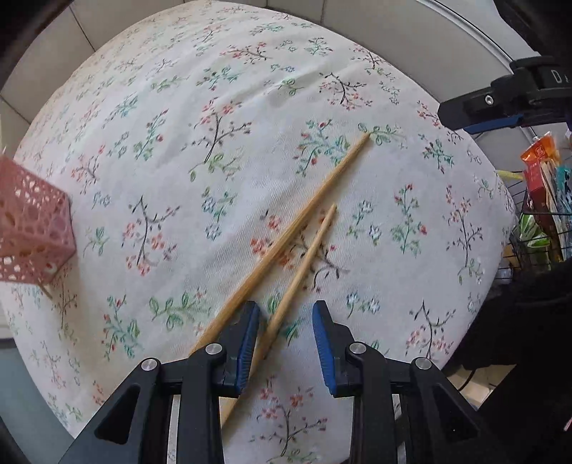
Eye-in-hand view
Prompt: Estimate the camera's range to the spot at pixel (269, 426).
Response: 11.3 centimetres or so.

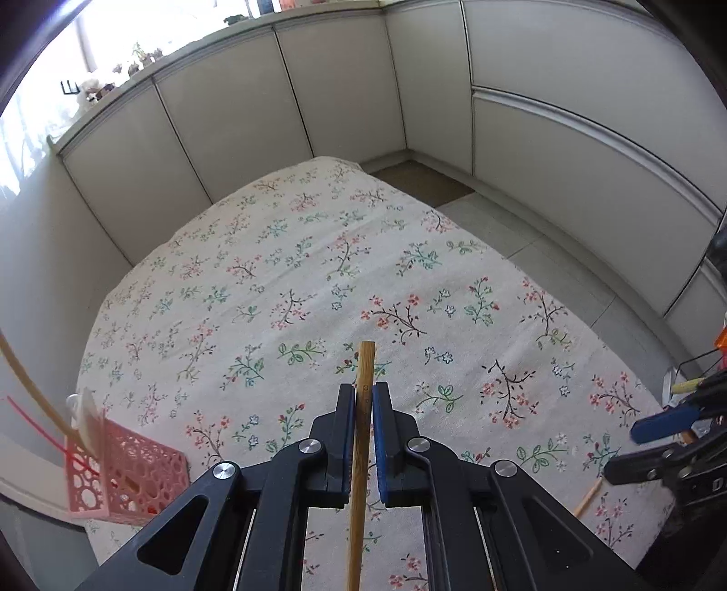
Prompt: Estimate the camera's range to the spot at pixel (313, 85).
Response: 68.6 centimetres or so.

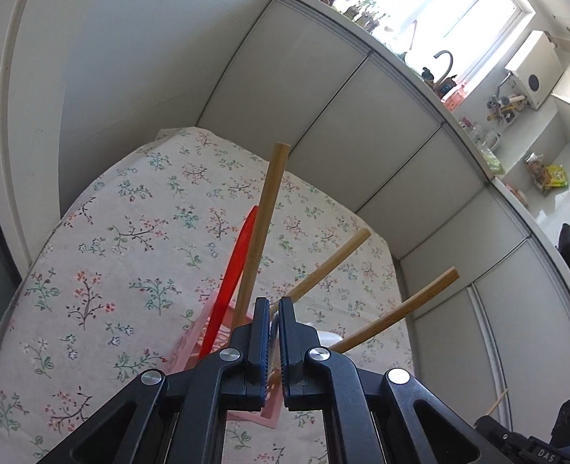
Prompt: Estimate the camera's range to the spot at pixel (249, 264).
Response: 14.8 centimetres or so.

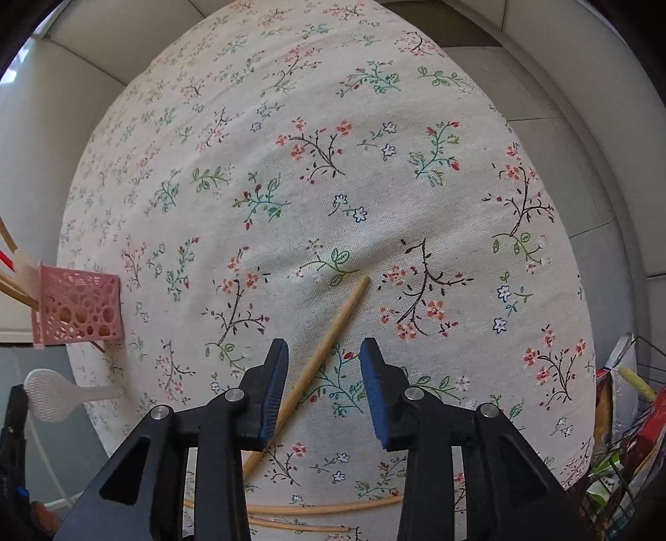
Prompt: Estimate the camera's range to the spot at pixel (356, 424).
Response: 13.8 centimetres or so.

